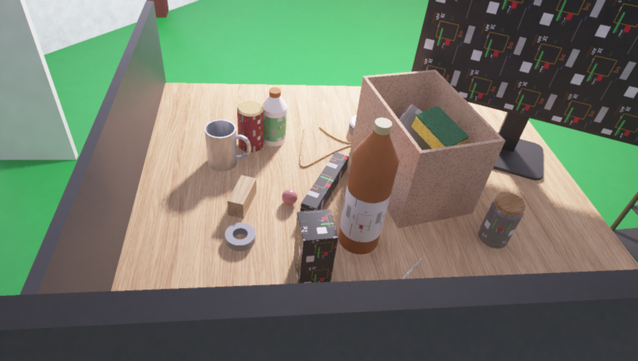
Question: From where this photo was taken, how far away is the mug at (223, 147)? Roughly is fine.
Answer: 1.08 metres

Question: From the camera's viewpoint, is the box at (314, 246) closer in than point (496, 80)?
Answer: Yes

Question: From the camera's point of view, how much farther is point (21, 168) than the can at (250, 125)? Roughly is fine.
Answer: 0.93 metres

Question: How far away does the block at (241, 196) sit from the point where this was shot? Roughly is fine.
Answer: 1.01 metres

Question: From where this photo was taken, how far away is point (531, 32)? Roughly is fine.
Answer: 1.07 metres

